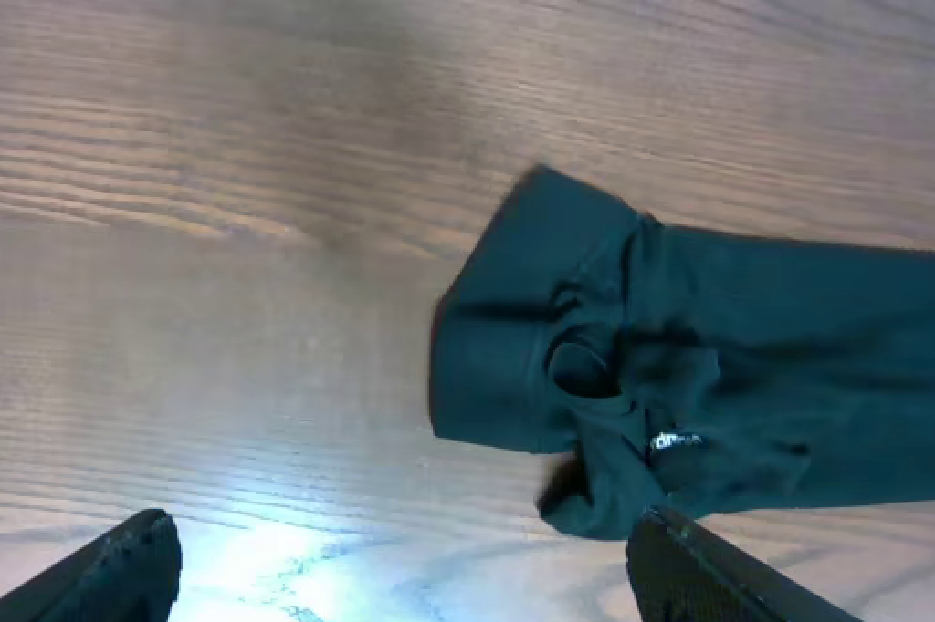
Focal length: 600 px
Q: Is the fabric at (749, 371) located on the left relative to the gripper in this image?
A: no
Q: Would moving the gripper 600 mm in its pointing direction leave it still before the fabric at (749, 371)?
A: no
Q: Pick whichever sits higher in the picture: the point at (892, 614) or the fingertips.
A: the fingertips
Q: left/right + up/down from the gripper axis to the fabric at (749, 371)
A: 241 mm to the right, 136 mm down
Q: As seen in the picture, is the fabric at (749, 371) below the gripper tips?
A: no
